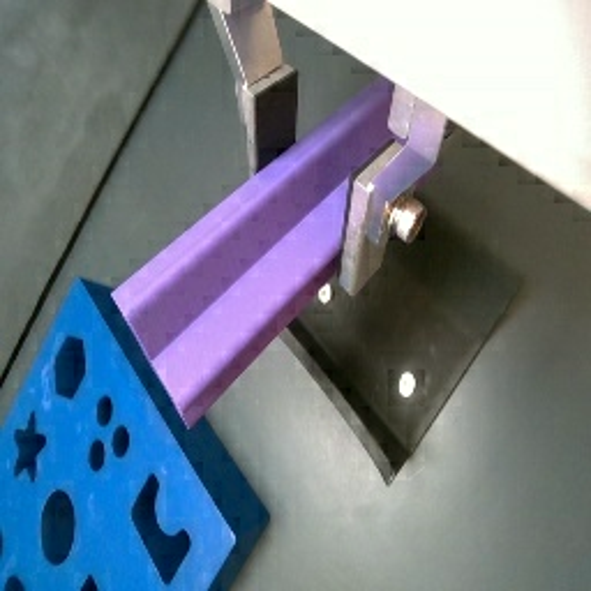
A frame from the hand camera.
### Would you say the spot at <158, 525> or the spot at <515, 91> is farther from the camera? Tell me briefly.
It would be the spot at <158, 525>.

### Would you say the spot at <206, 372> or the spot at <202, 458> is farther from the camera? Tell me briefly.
It would be the spot at <202, 458>.

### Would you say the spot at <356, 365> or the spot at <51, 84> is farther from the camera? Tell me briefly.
It would be the spot at <51, 84>.

